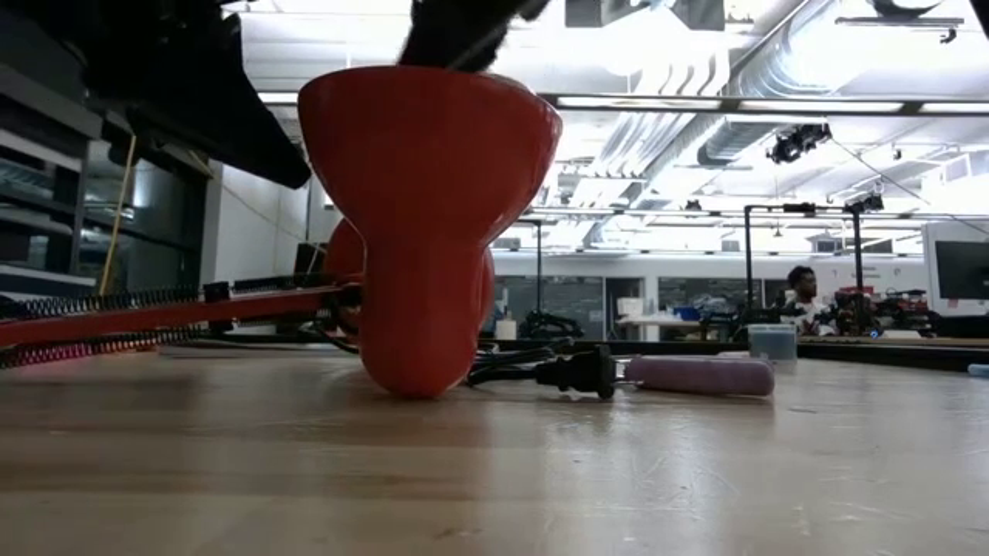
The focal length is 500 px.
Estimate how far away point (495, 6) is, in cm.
20.5
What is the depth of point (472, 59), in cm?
30.1
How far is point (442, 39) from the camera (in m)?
0.208
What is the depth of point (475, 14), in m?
0.205
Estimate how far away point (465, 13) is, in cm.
20.5
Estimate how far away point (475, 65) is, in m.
0.302
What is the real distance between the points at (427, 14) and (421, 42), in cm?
1.1
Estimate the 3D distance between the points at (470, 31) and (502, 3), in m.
0.017
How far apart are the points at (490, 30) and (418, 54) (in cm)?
3.2
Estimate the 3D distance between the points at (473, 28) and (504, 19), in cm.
1.5
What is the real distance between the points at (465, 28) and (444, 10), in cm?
1.1
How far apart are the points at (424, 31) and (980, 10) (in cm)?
41.7
